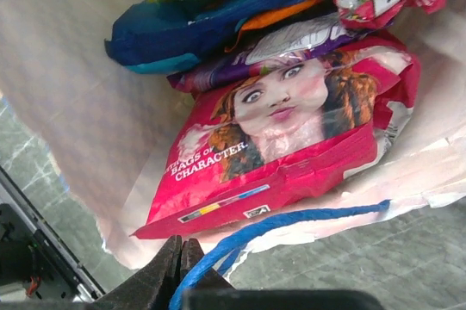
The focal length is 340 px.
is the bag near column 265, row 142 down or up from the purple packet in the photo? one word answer down
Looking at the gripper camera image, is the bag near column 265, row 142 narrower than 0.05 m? no
